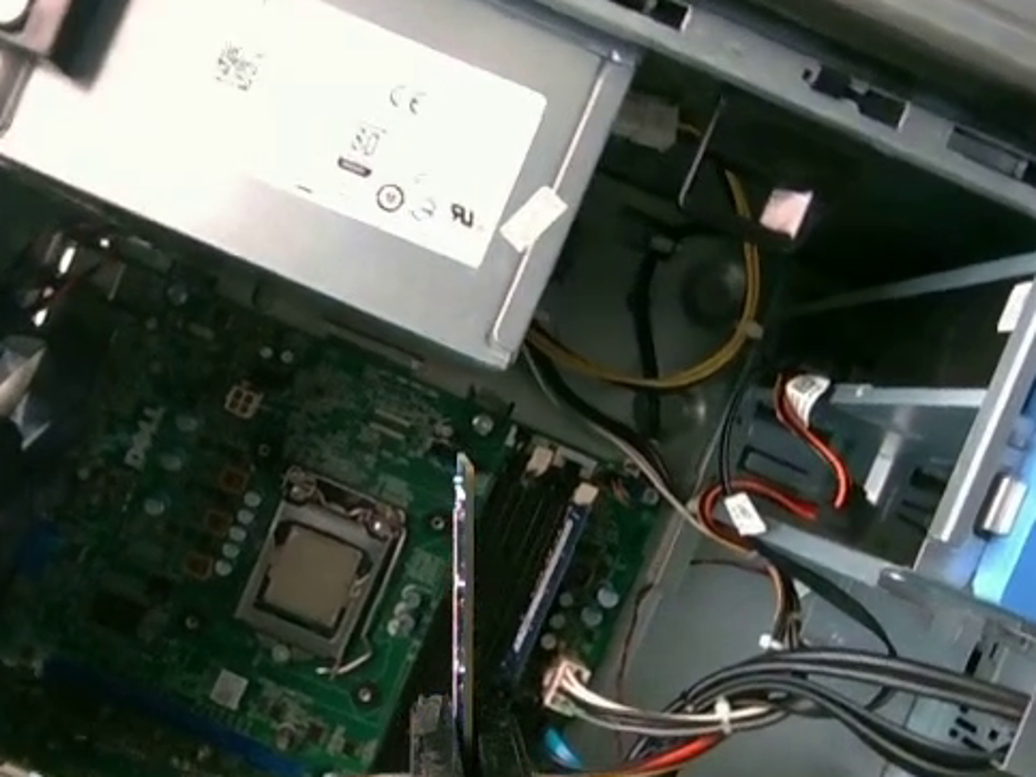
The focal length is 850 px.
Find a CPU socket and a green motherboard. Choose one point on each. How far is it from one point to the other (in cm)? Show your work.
CPU socket: pixel (335, 541), depth ≈ 33.5 cm
Green motherboard: pixel (202, 640), depth ≈ 34.0 cm
Gap in the image plane ≈ 6.8 cm
Depth gap = 34.0 - 33.5 = 0.5 cm
Total distance = sqrt(gap in the image plane^2 + depth gap^2) = sqrt(6.8^2 + 0.5^2) = 6.8 cm
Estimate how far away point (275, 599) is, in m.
0.34
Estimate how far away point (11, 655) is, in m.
0.34
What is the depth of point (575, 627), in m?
0.34
